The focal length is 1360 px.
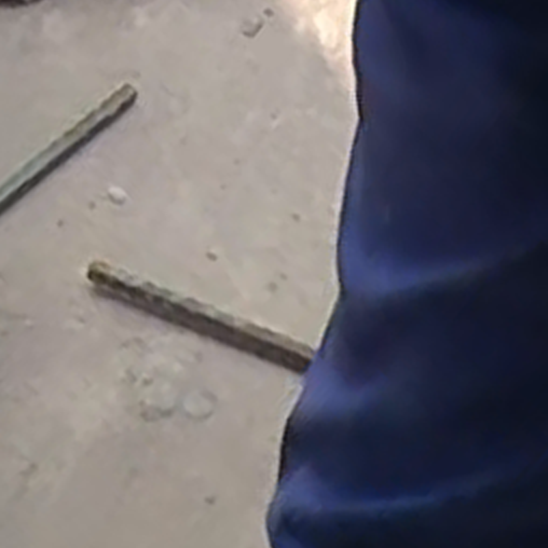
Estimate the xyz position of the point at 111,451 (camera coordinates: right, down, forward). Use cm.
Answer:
(-7.5, 8.1, 63.0)

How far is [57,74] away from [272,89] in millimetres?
128

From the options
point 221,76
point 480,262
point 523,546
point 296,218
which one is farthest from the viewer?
point 221,76

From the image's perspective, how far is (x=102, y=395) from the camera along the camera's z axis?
649 mm

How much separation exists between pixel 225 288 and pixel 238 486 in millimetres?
111

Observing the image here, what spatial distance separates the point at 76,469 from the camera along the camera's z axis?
62.5 cm

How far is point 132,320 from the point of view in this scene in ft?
2.216

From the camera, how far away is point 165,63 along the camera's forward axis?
0.798 meters

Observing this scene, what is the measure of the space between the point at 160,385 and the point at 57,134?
0.173 m

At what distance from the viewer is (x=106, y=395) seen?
0.650m

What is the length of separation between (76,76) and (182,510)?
0.953ft

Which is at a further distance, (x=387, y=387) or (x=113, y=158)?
(x=113, y=158)

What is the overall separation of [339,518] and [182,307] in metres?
0.338

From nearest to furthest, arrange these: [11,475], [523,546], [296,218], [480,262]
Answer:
[480,262]
[523,546]
[11,475]
[296,218]

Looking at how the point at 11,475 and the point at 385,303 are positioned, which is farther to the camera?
the point at 11,475

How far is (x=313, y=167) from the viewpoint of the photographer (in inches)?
29.14

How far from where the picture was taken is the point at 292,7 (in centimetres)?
82.6

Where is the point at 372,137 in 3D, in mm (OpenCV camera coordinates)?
(23, -32, 323)

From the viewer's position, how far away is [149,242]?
0.703 m

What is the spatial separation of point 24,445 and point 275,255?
0.165 metres

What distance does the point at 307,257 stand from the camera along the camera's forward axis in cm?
70.7

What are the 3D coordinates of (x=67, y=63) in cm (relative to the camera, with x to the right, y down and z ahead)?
(-12.2, -12.5, 79.7)
